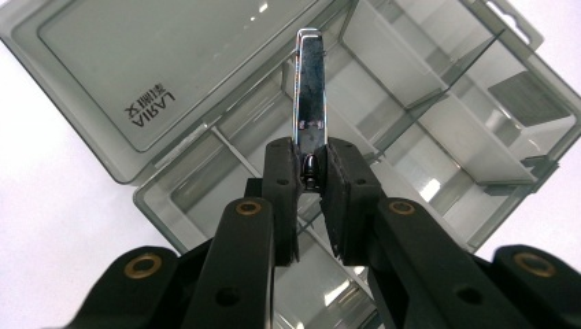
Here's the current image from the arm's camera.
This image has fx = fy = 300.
What's the z-distance of the spot at pixel column 306, row 240 from the camera (cm)? -> 17.4cm
please estimate depth for the spot at pixel column 329, row 248
Use cm. -> 17.3cm
For this image, determine the depth of the spot at pixel column 256, row 220. Use cm. -> 6.8cm
